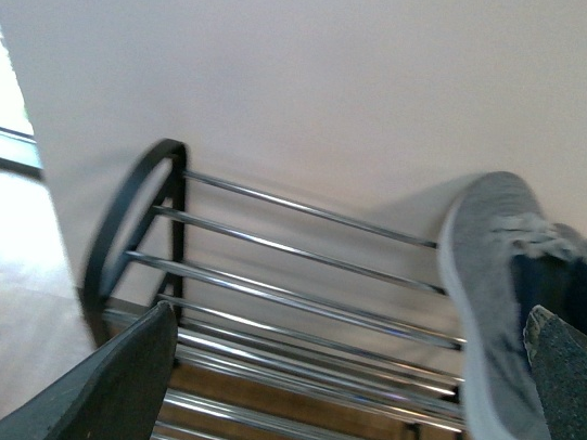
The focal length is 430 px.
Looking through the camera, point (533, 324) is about 9.5 centimeters away.
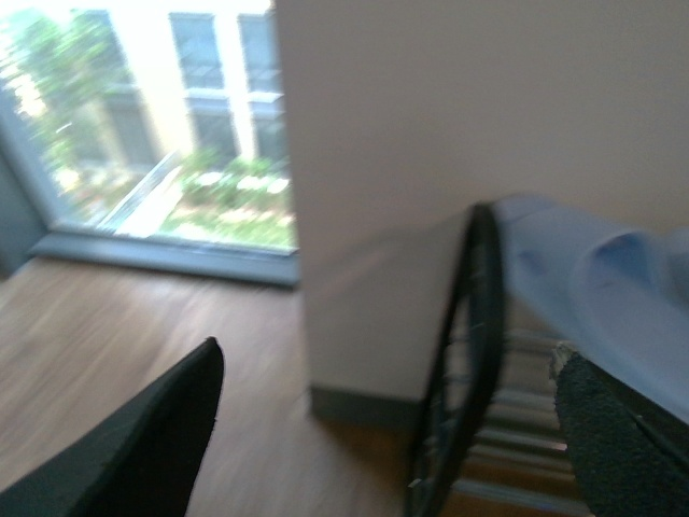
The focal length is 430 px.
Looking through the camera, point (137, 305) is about 100.8 centimeters away.
